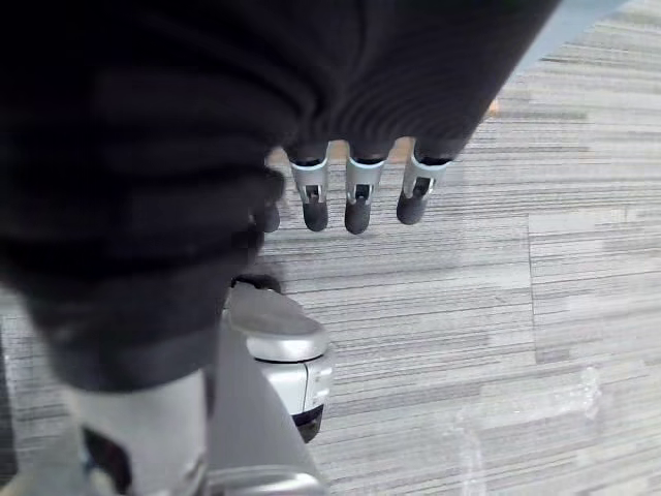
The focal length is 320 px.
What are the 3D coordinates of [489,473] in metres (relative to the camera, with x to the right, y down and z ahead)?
(0.316, 0.381, 0.591)

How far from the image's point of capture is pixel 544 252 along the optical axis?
1.966ft

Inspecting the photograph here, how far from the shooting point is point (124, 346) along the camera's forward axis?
8.7 cm

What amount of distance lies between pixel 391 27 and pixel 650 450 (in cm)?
99.1

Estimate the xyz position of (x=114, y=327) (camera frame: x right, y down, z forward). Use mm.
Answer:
(-51, 16, 84)

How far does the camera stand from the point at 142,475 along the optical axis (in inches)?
3.85

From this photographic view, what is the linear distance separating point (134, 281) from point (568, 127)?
77.3cm

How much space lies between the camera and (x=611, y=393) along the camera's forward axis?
0.627 metres

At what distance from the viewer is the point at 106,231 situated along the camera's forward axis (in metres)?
0.073

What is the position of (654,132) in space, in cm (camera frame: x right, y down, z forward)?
(67.1, -25.8, 63.1)

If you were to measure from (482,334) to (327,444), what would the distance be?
33.2 cm

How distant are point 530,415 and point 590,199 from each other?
417 millimetres

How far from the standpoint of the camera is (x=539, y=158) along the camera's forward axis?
593mm

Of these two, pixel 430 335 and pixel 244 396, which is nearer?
pixel 244 396

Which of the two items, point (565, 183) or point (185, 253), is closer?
point (185, 253)

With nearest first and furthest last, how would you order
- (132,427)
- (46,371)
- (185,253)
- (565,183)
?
(185,253)
(132,427)
(46,371)
(565,183)

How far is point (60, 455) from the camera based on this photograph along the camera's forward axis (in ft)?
0.396

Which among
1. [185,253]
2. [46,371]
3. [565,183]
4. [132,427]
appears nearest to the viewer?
[185,253]

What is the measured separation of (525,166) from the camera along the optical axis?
58.9 centimetres

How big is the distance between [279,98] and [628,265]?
83.8cm

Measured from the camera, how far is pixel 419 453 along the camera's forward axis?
571mm

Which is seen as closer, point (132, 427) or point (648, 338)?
point (132, 427)

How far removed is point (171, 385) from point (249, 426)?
70 millimetres
